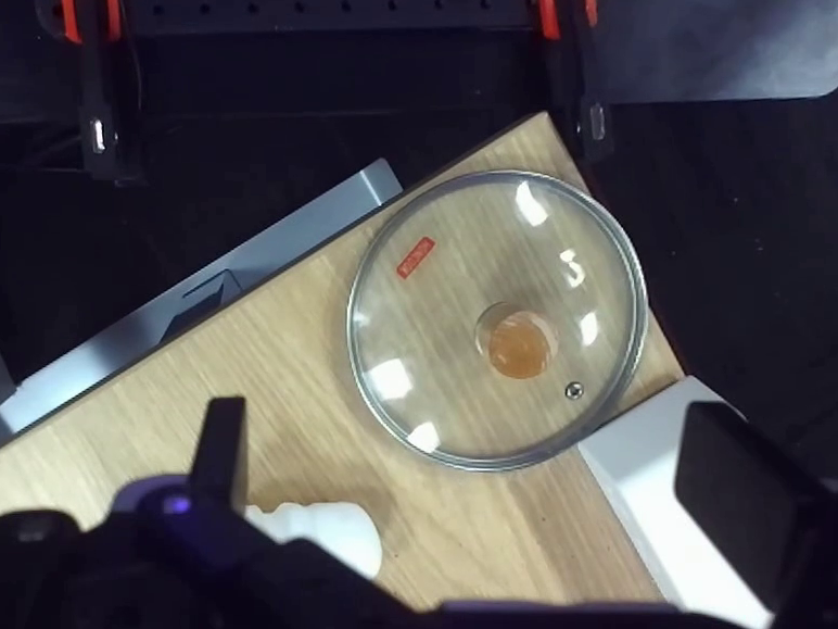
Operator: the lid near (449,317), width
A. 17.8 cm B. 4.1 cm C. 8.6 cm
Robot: A
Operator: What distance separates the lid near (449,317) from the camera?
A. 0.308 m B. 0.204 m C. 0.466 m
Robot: C
